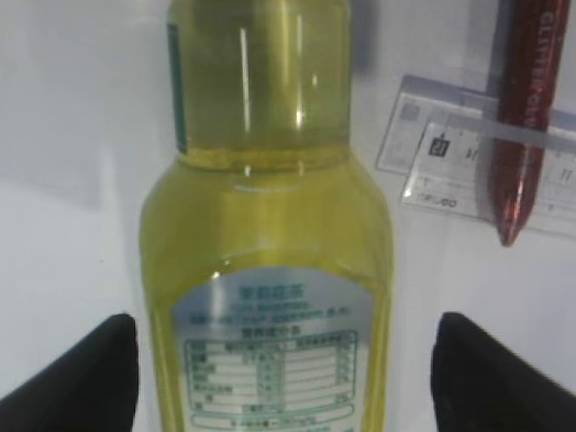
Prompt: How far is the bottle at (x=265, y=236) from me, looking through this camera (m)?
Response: ~0.110 m

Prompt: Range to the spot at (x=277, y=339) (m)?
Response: ~0.116 m

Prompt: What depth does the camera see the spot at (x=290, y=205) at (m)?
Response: ~0.111 m

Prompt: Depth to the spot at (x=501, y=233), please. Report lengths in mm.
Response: ~173 mm

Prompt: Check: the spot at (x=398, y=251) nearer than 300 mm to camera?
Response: yes

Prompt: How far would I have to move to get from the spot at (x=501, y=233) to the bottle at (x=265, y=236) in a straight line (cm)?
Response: ~9.6 cm

